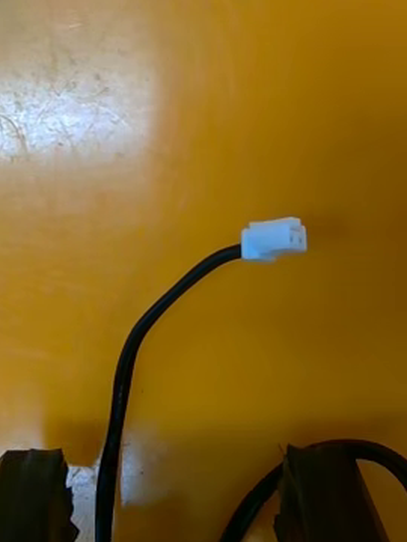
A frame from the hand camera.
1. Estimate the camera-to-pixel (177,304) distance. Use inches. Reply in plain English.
Close to 4.3 in.
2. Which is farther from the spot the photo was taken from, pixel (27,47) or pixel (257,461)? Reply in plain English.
The farther one is pixel (257,461).
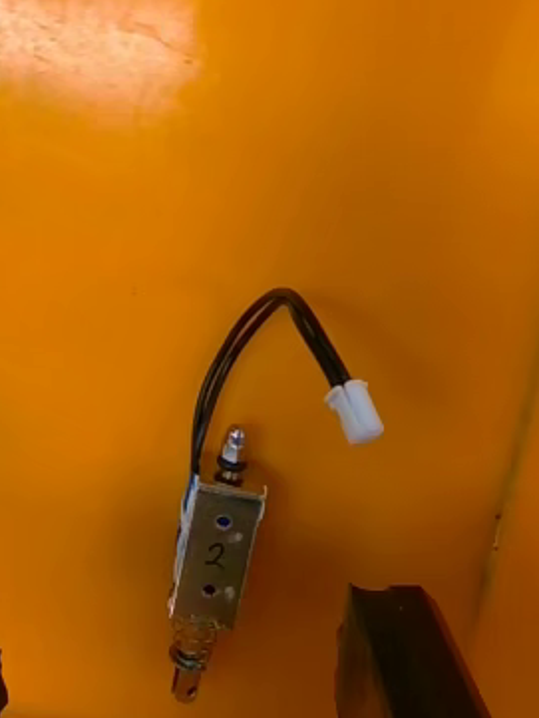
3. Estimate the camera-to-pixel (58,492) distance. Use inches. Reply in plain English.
Close to 6.7 in.
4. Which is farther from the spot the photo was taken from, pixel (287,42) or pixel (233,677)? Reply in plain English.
The farther one is pixel (233,677).
